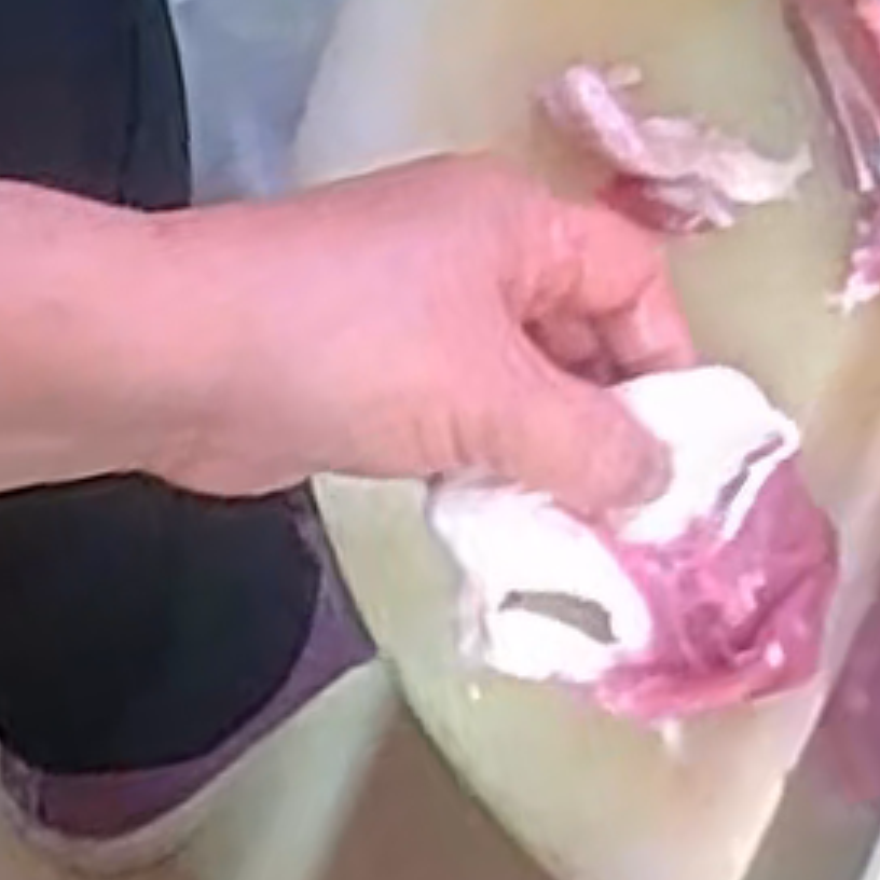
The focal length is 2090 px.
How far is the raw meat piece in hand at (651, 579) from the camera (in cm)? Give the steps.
Opposite edges: (432, 531), (834, 531)
Actual size ≈ 8.4 cm
Size in pixels = 834 - 432 = 402 px
Distance from the camera = focal length × actual size / size in pixels = 2090 × 8.4 / 402 = 43.7 cm
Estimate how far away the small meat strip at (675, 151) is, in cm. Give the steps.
Opposite edges: (550, 85), (788, 200)
Actual size ≈ 6.5 cm
Size in pixels = √((788 - 550)² + (200 - 85)²) = 264 px
Distance from the camera = focal length × actual size / size in pixels = 2090 × 6.5 / 264 = 51.5 cm
